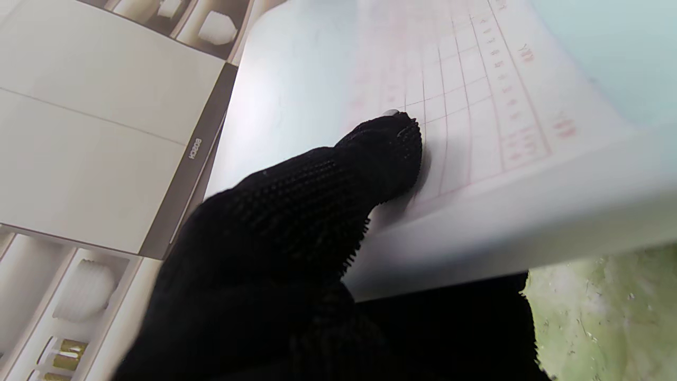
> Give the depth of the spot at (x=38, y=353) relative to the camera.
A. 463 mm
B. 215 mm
A
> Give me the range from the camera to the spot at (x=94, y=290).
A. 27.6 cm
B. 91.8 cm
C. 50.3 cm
C
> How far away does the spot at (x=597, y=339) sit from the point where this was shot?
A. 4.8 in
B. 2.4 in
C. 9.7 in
A
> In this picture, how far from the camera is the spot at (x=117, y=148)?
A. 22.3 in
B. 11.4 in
A
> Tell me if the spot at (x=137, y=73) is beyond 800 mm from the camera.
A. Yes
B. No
B
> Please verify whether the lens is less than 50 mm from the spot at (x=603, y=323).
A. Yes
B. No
B
